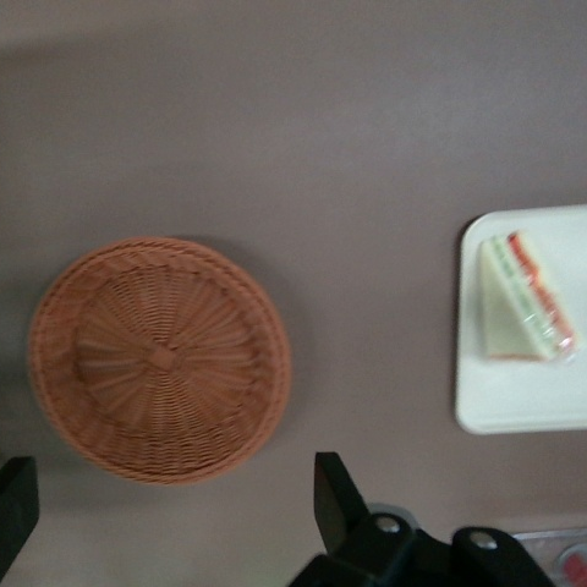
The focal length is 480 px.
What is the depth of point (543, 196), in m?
0.511
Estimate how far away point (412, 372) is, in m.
0.568
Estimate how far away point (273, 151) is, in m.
0.512
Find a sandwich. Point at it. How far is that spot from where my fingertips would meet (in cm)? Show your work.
Where the fingertips would meet: at (204, 451), depth: about 16.3 cm
Sandwich: at (525, 302), depth: about 51.5 cm
Ahead = object depth - fingertip depth = 51.5 - 16.3 = 35.2 cm
Right of the fingertips: about 32.4 cm
Down from the fingertips: about -4.9 cm
Straight-line distance = sqrt(ahead^2 + right^2 + down^2) = sqrt(35.2^2 + 32.4^2 + (-4.9)^2) = 48.1 cm
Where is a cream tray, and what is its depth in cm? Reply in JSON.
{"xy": [579, 404], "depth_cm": 56.5}
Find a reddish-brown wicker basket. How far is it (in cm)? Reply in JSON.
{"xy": [160, 357], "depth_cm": 56.5}
